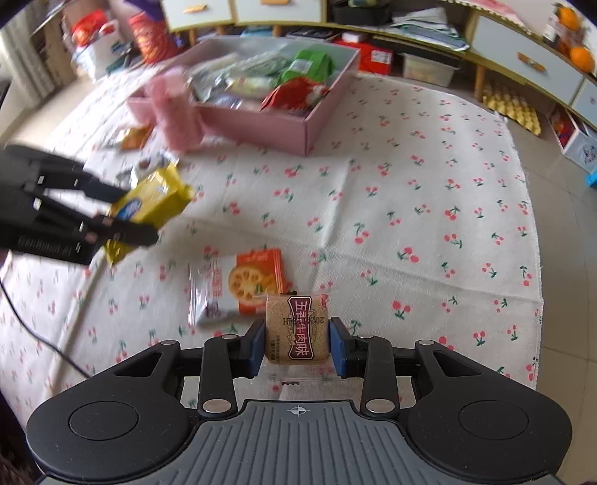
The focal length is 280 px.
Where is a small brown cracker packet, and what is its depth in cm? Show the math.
Pixel: (297, 335)
Opposite edges: (296, 295), (297, 364)
Apparent size = √((297 − 296)² + (364 − 295)²) = 69 px
Actual size ≈ 3.3 cm
Distance = focal length × actual size ÷ apparent size = 280 × 3.3 ÷ 69 = 13.4 cm
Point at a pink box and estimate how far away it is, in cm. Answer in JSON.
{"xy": [289, 133], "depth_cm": 23.5}
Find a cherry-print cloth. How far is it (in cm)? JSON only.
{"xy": [405, 214], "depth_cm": 22.0}
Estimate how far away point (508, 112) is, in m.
0.76
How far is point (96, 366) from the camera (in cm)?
17.1
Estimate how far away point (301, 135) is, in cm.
23.0
